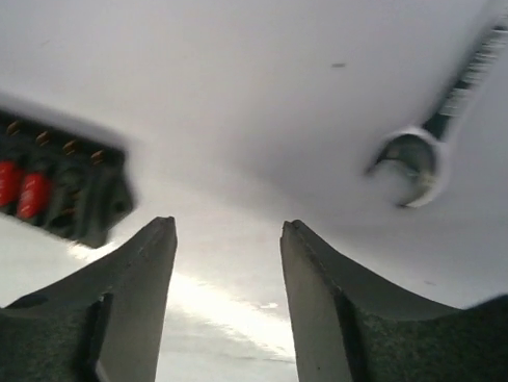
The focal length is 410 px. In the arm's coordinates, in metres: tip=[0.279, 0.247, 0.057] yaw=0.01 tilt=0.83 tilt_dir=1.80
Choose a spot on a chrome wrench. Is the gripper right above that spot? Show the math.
Chrome wrench: at (418, 147)
Where the gripper would land: (247, 210)
Error right in the image ~ 0.073 m
Error up in the image ~ 0.029 m
Image right, in the arm's axes = (cos(yaw), sin(yaw)) = (cos(0.01), sin(0.01)) = (1.000, 0.010)
Image up, in the arm's axes = (-sin(yaw), cos(yaw)) = (-0.010, 1.000)
Move = error right * image right + error up * image up = 0.073 * (1.000, 0.010) + 0.029 * (-0.010, 1.000) = (0.073, 0.030) m
Goal = tip + move = (0.279, 0.247) + (0.073, 0.030) = (0.352, 0.277) m
Length of the move = sqrt(0.073**2 + 0.030**2) = 0.079 m
Lined up (within 0.02 m)? 0.079 >= 0.02, so no
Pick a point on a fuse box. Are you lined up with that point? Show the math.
Fuse box: at (32, 171)
Where the gripper would land: (247, 210)
Error right in the image ~ -0.095 m
Error up in the image ~ 0.019 m
Image right, in the arm's axes = (cos(yaw), sin(yaw)) = (cos(0.01), sin(0.01)) = (1.000, 0.010)
Image up, in the arm's axes = (-sin(yaw), cos(yaw)) = (-0.010, 1.000)
Move = error right * image right + error up * image up = -0.095 * (1.000, 0.010) + 0.019 * (-0.010, 1.000) = (-0.095, 0.018) m
Goal = tip + move = (0.279, 0.247) + (-0.095, 0.018) = (0.184, 0.265) m
Length of the move = sqrt((-0.095)**2 + 0.018**2) = 0.097 m
Lined up (within 0.02 m)? 0.097 >= 0.02, so no
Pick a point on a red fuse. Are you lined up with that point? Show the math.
Red fuse: at (35, 194)
Where the gripper would land: (247, 210)
Error right in the image ~ -0.090 m
Error up in the image ~ 0.009 m
Image right, in the arm's axes = (cos(yaw), sin(yaw)) = (cos(0.01), sin(0.01)) = (1.000, 0.010)
Image up, in the arm's axes = (-sin(yaw), cos(yaw)) = (-0.010, 1.000)
Move = error right * image right + error up * image up = -0.090 * (1.000, 0.010) + 0.009 * (-0.010, 1.000) = (-0.090, 0.008) m
Goal = tip + move = (0.279, 0.247) + (-0.090, 0.008) = (0.189, 0.255) m
Length of the move = sqrt((-0.090)**2 + 0.008**2) = 0.090 m
Lined up (within 0.02 m)? 0.090 >= 0.02, so no
